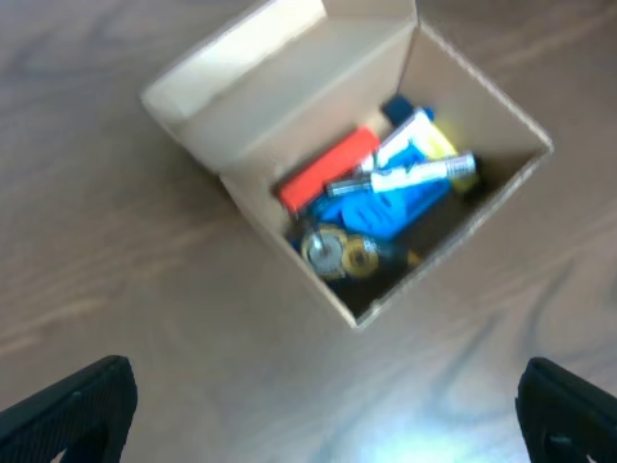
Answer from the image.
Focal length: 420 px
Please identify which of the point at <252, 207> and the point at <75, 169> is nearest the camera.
the point at <252, 207>

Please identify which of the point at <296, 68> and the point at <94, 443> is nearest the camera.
the point at <94, 443>

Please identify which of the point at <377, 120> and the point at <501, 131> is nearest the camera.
the point at <501, 131>

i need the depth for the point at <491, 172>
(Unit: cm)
36.1 cm

